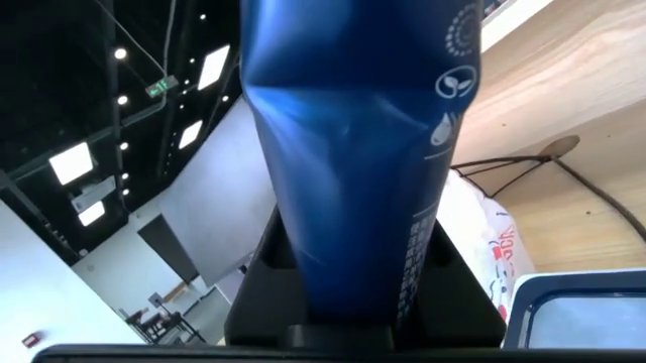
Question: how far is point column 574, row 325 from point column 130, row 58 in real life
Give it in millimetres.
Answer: 4122mm

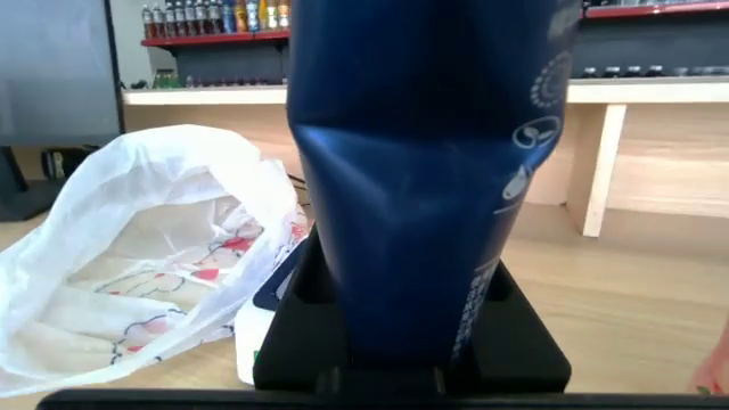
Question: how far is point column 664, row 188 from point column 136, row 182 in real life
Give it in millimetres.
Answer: 669mm

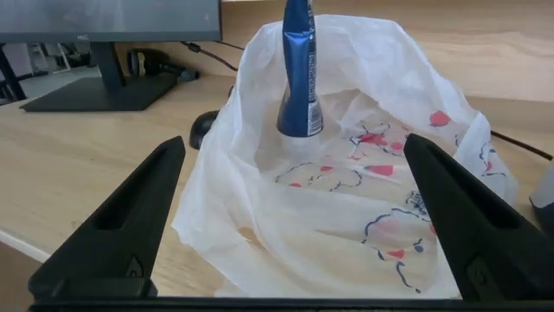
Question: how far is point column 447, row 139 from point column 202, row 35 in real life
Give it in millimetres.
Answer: 403mm

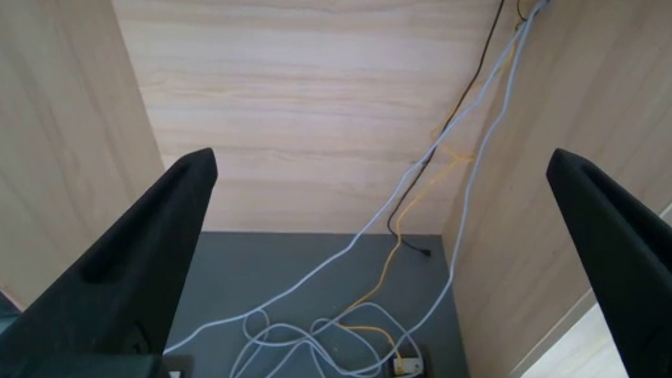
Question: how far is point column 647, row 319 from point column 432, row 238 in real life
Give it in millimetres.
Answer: 1152mm

